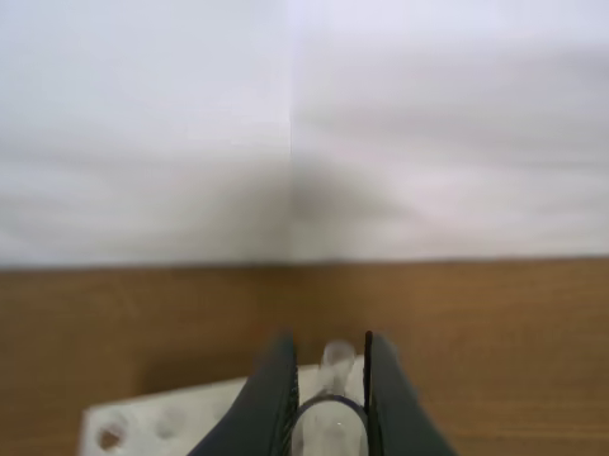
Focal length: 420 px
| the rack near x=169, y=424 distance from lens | 23.6 centimetres. |
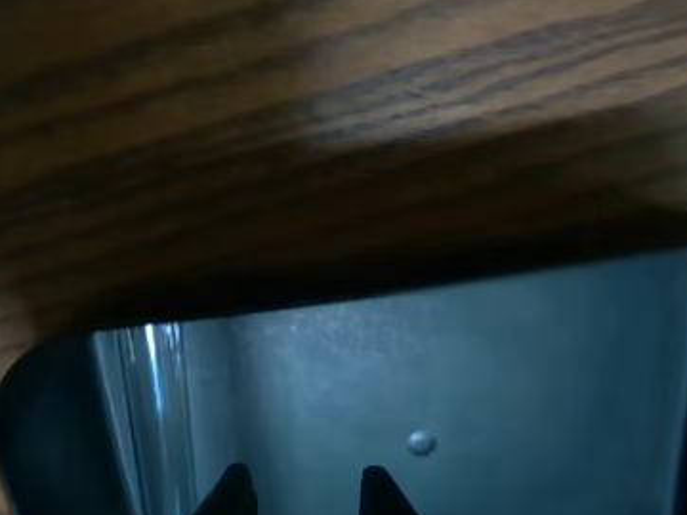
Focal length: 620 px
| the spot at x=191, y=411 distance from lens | 15.7 centimetres. |
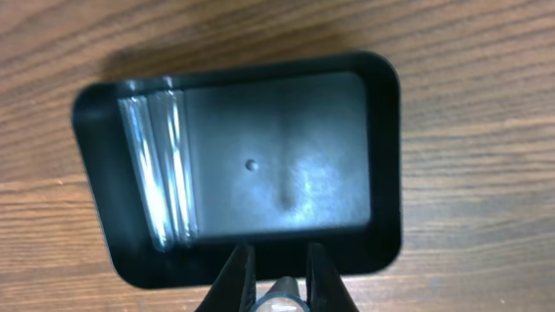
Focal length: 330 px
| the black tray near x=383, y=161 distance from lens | 20.7 centimetres. |
